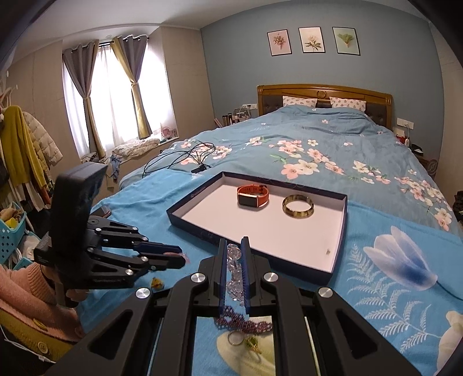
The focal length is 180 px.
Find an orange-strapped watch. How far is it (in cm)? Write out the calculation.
Location: (254, 196)
Opposite edges: (237, 196), (268, 196)
Size in pixels = 268 - 237 = 31 px
Physical size ≈ 6.2 cm
Distance from the camera = focal length * physical size / size in pixels = 180 * 6.2 / 31 = 36.0 cm
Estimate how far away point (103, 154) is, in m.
1.849
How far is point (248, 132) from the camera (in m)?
1.223
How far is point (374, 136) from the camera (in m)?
1.018
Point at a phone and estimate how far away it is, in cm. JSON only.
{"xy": [103, 212], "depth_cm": 40.1}
